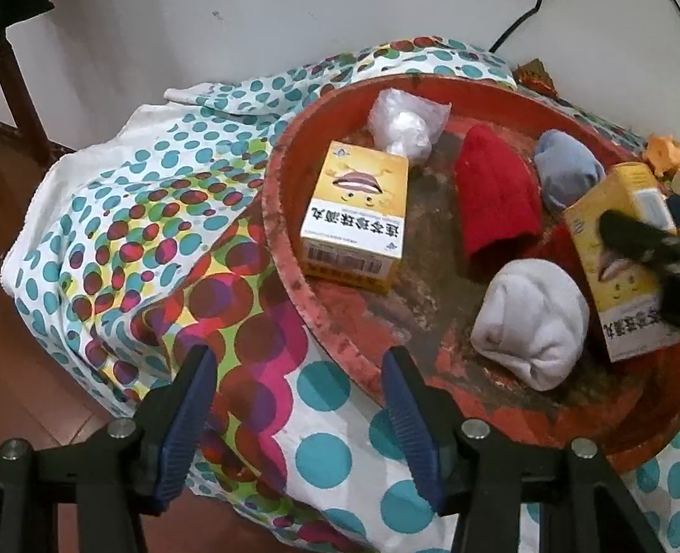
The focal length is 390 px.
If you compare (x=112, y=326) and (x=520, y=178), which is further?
(x=112, y=326)

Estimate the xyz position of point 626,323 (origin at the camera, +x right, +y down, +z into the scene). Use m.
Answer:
(0.139, 0.025, 0.147)

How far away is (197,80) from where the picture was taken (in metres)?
0.643

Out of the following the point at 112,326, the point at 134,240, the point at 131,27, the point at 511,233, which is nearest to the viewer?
the point at 511,233

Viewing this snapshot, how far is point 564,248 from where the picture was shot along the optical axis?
0.197 meters

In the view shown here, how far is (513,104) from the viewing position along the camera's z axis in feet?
1.021

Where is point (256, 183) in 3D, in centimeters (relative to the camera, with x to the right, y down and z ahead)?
(-8.7, -9.7, 38.9)

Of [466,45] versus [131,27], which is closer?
[466,45]

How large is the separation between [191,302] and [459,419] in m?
0.150

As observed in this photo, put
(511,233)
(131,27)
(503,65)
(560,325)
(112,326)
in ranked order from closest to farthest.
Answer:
(560,325) → (511,233) → (112,326) → (503,65) → (131,27)

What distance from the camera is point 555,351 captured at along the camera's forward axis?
0.517ft

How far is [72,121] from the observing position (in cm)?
91.4

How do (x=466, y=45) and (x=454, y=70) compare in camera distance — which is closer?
(x=454, y=70)

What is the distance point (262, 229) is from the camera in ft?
0.719

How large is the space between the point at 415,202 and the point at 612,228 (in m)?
0.134

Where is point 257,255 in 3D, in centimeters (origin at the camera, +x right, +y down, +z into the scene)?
(-4.6, -1.1, 21.0)

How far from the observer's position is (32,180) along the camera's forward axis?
1.070 m

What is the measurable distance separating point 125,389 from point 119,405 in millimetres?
89

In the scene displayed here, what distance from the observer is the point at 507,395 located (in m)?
0.176

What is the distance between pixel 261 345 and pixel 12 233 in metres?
1.282

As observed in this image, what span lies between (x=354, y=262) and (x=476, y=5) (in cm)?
41.8

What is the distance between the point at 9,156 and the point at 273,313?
1.772 metres

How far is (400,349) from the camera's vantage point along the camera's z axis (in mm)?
119
